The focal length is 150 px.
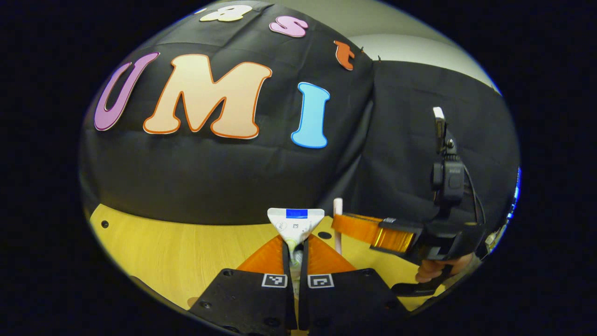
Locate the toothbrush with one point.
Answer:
(337,206)

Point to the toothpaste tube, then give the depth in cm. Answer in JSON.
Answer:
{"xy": [295, 223], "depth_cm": 12.2}

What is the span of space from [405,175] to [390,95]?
48.7cm

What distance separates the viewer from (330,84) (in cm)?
54.0

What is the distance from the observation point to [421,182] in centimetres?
53.1

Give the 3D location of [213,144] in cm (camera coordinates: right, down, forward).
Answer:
(-23.4, -8.6, 36.2)

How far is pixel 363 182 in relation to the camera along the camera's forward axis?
0.713m

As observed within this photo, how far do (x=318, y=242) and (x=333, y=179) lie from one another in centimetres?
57.5

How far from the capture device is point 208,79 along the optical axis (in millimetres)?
289

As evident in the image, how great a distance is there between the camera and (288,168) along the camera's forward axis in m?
0.526

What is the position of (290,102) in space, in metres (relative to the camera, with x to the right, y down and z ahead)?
(-0.024, -0.275, 0.475)

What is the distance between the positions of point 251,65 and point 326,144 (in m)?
0.443

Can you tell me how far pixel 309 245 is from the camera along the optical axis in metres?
0.110

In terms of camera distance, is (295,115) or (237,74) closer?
(237,74)

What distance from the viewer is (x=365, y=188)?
0.705 meters

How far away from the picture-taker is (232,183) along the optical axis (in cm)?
42.5

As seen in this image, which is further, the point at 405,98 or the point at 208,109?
the point at 405,98

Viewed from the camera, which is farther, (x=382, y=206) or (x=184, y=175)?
(x=382, y=206)

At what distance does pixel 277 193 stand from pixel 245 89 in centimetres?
41.2
